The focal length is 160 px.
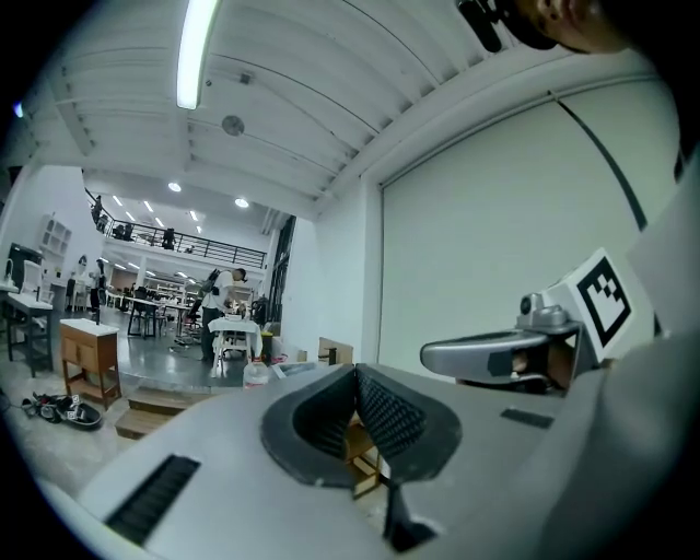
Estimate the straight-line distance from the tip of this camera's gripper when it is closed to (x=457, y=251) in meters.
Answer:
1.058

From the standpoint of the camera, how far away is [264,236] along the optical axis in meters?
6.694

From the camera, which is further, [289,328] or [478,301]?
[289,328]

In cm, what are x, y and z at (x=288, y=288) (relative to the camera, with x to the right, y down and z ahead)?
(-120.9, 17.3, 305.8)

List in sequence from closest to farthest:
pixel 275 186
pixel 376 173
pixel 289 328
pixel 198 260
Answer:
pixel 376 173, pixel 275 186, pixel 289 328, pixel 198 260

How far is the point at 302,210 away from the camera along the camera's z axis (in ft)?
7.368

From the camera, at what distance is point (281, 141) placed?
1.363m

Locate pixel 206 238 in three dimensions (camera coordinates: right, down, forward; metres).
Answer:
(-5.880, -1.639, 5.335)

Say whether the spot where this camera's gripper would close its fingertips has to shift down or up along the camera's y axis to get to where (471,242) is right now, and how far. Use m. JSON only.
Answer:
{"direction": "up", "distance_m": 0.274}

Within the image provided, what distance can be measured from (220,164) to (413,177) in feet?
7.622

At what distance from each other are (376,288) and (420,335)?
0.510 m

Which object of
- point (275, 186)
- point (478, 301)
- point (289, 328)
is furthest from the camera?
point (289, 328)

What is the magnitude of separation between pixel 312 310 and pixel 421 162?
1959 mm

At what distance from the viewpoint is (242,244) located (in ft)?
20.202

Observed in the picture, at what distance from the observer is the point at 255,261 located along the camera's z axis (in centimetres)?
647.1

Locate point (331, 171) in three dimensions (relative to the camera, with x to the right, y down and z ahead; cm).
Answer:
(-23.4, -132.8, 180.6)

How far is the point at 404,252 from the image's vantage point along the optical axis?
125.3 cm

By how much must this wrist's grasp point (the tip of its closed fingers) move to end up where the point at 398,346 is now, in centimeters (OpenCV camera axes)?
(33.6, 43.2, 101.0)

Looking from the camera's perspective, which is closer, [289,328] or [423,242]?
[423,242]

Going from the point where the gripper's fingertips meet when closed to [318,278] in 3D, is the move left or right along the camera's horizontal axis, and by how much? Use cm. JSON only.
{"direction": "left", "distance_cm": 40.2}

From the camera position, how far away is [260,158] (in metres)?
1.543

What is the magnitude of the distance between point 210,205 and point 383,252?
7134 mm

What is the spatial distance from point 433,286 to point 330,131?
168.4 cm

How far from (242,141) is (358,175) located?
4.474 ft

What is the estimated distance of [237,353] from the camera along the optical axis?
2865mm

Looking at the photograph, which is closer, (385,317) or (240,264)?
(385,317)

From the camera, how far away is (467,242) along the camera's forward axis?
86.4cm
